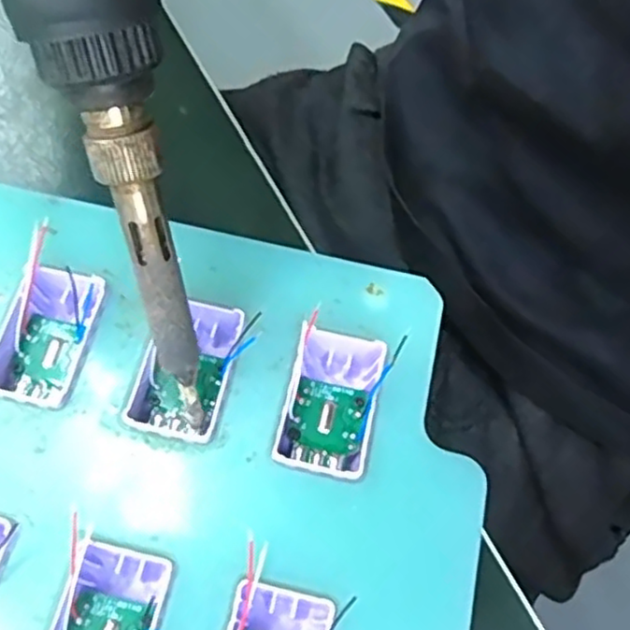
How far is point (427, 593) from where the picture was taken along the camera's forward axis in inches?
5.24

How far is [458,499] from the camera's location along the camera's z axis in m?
0.141

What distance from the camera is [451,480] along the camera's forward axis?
143 millimetres

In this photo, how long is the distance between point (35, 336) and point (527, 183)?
0.860 feet

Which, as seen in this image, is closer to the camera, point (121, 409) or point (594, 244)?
point (121, 409)

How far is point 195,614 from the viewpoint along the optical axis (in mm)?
127

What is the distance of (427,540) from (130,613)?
0.061 metres

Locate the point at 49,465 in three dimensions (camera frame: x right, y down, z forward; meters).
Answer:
(-0.054, 0.030, 0.138)

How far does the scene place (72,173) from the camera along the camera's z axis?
0.896ft

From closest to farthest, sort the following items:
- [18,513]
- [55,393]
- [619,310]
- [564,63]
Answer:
[18,513], [55,393], [564,63], [619,310]

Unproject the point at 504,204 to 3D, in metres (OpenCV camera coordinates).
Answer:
(0.094, -0.054, 0.353)

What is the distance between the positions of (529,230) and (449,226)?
40 millimetres

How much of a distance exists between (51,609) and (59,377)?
0.169ft

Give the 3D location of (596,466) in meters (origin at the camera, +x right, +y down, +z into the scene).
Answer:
(0.145, 0.079, 0.361)

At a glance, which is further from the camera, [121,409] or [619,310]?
[619,310]

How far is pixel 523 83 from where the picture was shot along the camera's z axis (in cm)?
28.2

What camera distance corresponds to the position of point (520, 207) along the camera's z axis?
13.78 inches

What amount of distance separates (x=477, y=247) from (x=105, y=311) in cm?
24.5

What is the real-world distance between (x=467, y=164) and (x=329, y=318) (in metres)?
0.229

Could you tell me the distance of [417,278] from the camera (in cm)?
16.3

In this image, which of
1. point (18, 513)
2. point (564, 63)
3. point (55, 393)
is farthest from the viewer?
point (564, 63)

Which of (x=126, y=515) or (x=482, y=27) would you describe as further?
(x=482, y=27)

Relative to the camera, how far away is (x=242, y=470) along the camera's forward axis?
0.461 ft
